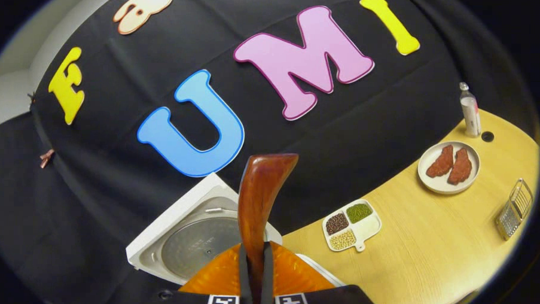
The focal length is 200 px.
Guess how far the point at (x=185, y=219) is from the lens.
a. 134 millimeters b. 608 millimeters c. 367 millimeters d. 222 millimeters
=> d
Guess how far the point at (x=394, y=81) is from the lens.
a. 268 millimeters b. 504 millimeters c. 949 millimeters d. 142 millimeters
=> b
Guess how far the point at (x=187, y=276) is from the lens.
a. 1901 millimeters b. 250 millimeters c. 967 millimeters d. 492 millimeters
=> b
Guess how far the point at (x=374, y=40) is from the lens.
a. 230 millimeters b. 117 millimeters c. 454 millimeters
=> c
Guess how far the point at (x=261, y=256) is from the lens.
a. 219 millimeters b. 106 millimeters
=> b
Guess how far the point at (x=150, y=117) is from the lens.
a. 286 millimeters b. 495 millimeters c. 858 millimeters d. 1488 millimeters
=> b
